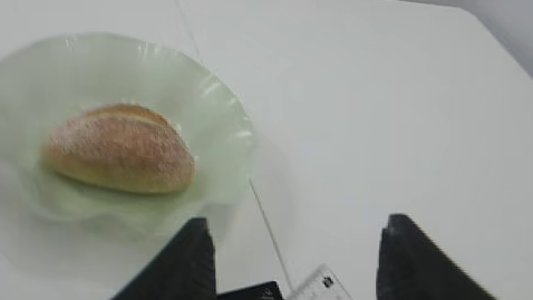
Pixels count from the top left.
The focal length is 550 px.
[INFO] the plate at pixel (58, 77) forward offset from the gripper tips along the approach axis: 35.3 cm
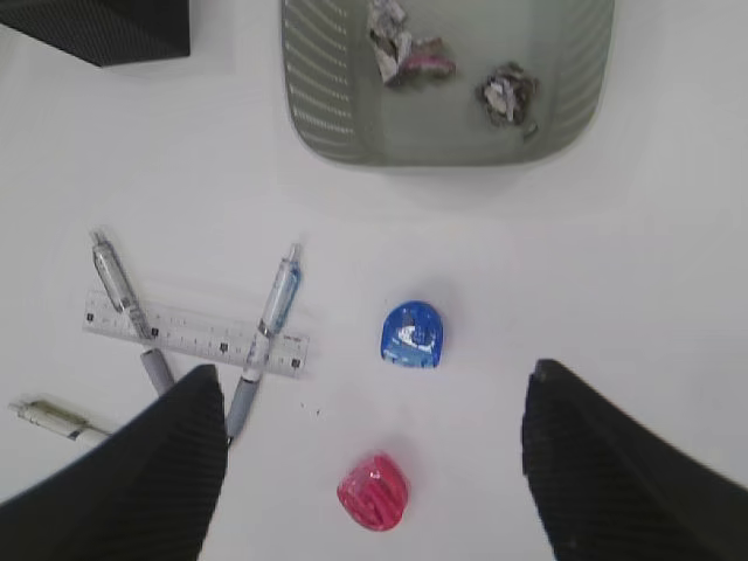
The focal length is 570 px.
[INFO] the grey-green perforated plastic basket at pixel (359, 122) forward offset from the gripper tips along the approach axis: 26.7 cm
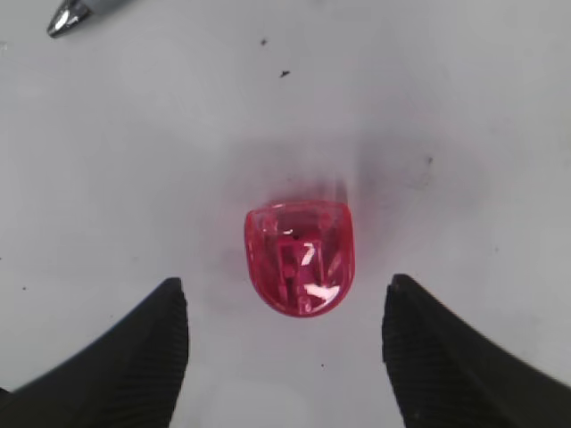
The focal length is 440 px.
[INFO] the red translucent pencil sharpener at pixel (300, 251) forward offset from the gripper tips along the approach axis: 2.5 cm
